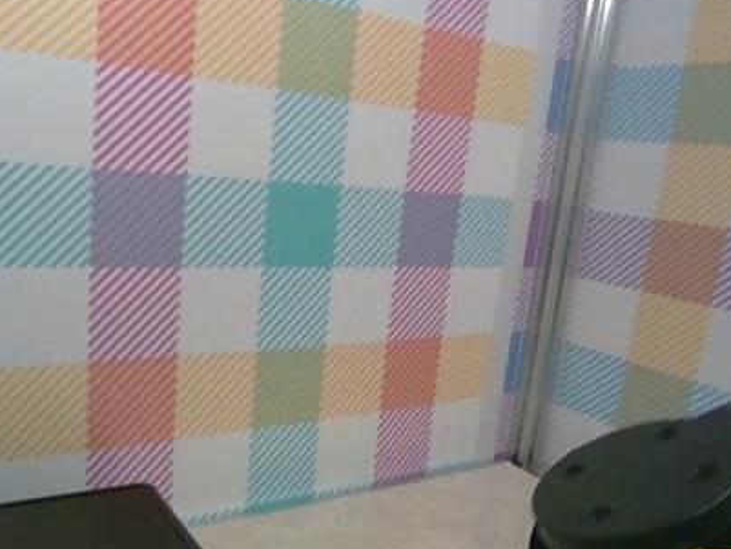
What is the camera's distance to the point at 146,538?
0.532m

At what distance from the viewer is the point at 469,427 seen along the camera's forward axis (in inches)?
37.79

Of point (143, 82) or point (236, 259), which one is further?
point (236, 259)

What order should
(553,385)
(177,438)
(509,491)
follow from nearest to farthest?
(177,438)
(509,491)
(553,385)

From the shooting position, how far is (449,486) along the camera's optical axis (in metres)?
0.852

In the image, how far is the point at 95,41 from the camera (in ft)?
1.957

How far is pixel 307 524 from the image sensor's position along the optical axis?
719 mm

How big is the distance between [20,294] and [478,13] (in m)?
0.581

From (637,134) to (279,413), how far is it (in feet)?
1.792

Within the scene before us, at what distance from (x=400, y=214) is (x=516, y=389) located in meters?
0.332

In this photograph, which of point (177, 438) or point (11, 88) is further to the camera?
point (177, 438)

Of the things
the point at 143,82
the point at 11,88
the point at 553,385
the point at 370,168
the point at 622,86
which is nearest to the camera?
the point at 11,88

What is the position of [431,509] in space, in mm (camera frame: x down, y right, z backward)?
(261, 72, -785)

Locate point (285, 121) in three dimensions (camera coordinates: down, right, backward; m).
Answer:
(-0.151, -0.081, -0.719)

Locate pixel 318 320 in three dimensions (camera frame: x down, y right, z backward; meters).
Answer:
(0.051, -0.053, -0.783)

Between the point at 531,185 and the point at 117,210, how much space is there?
0.542 meters

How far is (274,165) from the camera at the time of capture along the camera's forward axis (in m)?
0.719

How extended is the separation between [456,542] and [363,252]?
12.73 inches

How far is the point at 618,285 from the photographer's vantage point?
0.923 meters

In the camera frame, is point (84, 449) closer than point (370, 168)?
Yes

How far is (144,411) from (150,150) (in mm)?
248

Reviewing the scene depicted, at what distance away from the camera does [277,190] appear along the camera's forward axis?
0.727 meters

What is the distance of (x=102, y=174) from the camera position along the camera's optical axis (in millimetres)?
617
